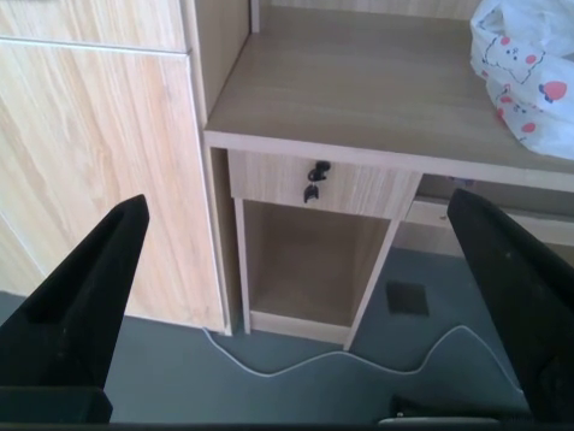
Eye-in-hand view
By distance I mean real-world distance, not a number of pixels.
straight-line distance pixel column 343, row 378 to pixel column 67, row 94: 90.5 centimetres.
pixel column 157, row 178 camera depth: 64.8 centimetres.
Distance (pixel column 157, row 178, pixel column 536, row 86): 56.6 centimetres.
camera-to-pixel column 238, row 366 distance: 104.4 centimetres.
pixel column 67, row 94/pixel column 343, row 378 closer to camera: Pixel column 67, row 94.
